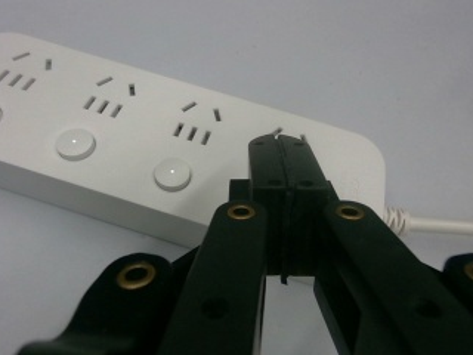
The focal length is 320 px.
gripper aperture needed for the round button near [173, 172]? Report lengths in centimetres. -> Approx. 1.4 centimeters
